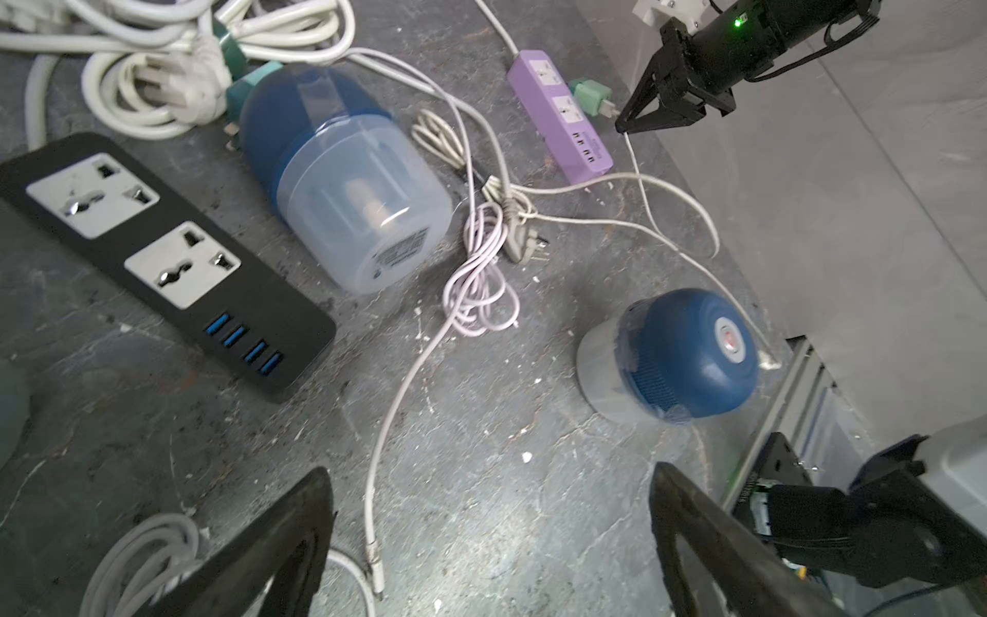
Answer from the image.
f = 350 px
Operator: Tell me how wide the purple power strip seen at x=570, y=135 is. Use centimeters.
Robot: 5.4cm.
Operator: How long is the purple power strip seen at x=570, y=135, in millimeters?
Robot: 159mm.
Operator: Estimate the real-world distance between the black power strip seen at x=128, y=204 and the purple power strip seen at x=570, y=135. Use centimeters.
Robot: 36.1cm.
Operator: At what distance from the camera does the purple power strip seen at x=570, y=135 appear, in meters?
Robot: 0.380m.
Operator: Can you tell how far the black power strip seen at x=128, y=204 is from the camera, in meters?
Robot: 0.172m.
